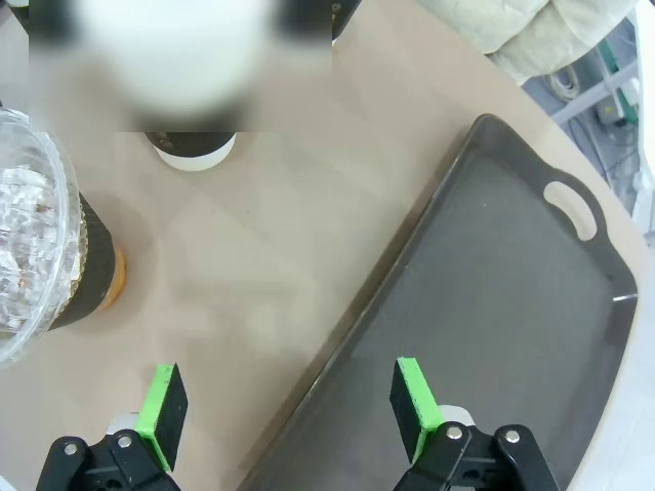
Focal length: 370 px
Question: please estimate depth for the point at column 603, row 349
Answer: The camera is 31.5 cm from the point at column 603, row 349.

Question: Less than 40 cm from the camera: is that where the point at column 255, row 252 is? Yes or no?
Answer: Yes

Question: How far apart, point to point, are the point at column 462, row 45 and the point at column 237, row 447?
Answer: 42.6 cm

